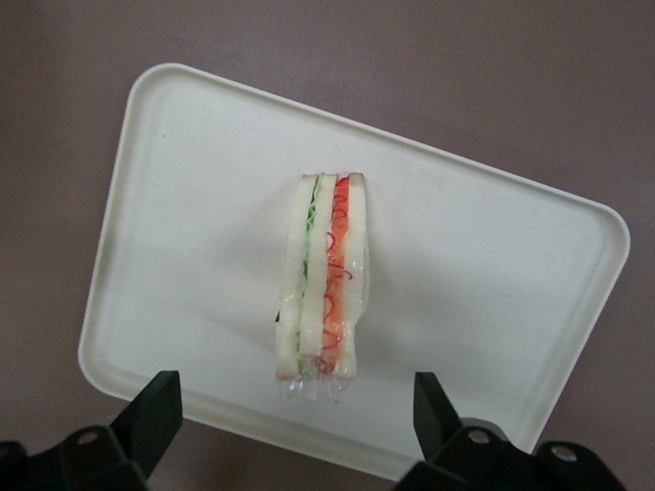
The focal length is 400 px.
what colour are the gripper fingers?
The gripper fingers are black.
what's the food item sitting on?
The wrapped sandwich is sitting on the tray.
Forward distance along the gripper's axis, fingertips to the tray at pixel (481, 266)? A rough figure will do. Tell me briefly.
Roughly 14cm ahead of the tips.
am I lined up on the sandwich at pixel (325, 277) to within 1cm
no
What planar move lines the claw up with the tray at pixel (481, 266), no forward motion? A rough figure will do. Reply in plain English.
13cm to the right and 2cm up to line up with the tray at pixel (481, 266).
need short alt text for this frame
Overhead wrist-camera view of a wrapped sandwich on a white tray, with two dark gripper fingers at the bottom edge.
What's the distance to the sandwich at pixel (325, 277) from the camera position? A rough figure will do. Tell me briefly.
I'd say 24cm.
